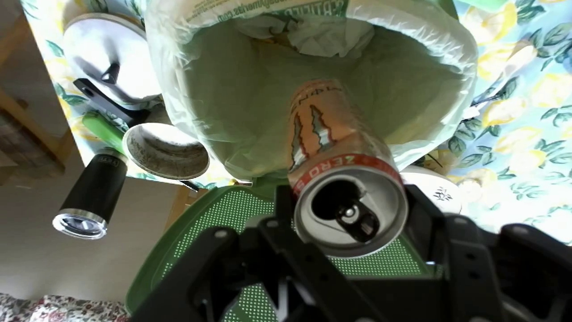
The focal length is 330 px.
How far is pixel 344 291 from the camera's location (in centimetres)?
8.0

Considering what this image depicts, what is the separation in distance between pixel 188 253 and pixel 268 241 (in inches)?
1.04

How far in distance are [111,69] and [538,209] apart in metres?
0.990

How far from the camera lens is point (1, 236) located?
142.4cm

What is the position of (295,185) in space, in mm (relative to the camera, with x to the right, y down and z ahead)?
(3, 11, 155)

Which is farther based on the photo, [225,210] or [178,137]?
[178,137]

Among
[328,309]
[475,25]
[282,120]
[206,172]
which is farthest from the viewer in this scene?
[206,172]

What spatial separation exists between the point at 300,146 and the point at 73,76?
0.561 metres

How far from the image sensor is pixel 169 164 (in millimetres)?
718

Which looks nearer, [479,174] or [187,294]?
[187,294]

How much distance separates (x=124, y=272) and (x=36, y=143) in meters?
0.625

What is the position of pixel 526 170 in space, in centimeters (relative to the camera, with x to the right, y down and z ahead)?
(51.4, 1.4, 71.0)

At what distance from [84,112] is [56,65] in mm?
102

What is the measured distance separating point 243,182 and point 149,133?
1.224 feet

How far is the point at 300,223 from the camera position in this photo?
0.518 feet

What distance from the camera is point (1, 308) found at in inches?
49.28

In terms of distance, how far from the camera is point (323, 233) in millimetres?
160

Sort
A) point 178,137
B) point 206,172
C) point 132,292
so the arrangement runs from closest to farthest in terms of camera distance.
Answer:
point 132,292 < point 178,137 < point 206,172

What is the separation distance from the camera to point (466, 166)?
706 mm

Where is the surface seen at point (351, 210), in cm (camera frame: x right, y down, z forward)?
(2.9, 2.2, 15.3)

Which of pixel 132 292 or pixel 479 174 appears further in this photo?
pixel 479 174

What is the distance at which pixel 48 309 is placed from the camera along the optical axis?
1283 millimetres

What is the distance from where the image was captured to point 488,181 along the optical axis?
74.6cm
